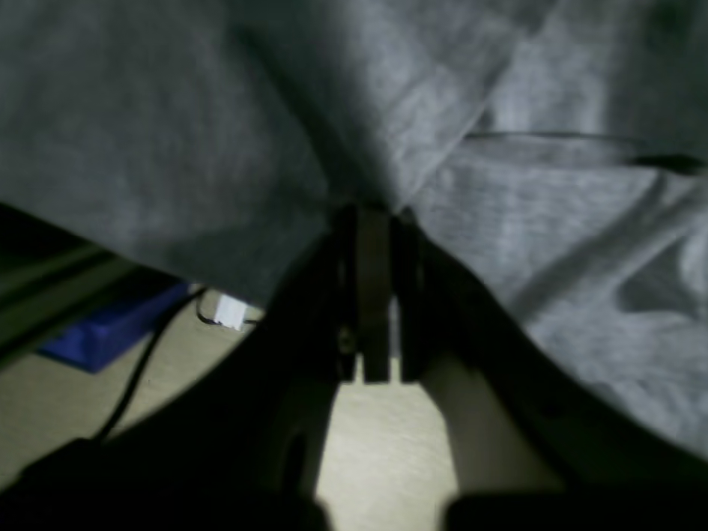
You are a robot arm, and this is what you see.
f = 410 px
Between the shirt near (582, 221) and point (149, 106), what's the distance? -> roughly 0.163 m
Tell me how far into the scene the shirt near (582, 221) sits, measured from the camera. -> 0.156 m from the camera.
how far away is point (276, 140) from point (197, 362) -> They're about 1.090 m apart.
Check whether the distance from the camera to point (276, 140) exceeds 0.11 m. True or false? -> true
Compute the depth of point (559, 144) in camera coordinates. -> I'd estimate 0.152 m.
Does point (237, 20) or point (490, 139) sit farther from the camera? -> Point (490, 139), it's more distant.
